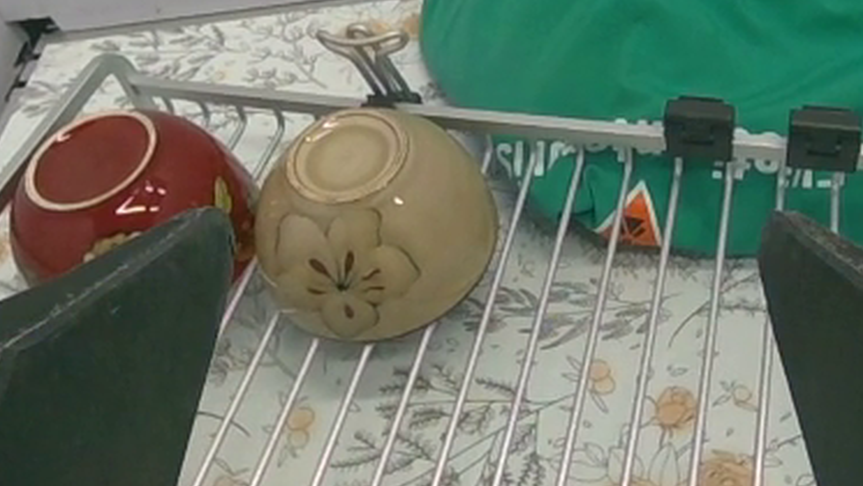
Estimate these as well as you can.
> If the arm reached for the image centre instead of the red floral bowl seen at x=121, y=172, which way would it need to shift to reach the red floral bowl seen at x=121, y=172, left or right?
left
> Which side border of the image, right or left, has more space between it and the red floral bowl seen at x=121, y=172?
right
